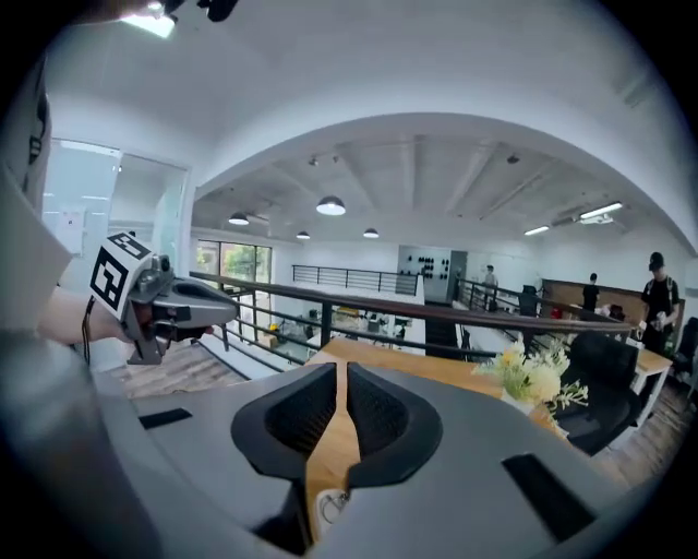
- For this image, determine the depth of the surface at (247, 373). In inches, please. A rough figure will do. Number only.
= 55
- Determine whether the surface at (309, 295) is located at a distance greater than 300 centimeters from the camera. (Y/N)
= N
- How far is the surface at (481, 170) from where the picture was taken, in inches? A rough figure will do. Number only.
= 108
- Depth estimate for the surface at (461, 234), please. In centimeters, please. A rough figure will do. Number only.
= 538
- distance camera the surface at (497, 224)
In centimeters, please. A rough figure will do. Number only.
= 475
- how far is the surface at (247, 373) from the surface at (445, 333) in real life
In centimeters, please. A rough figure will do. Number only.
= 596
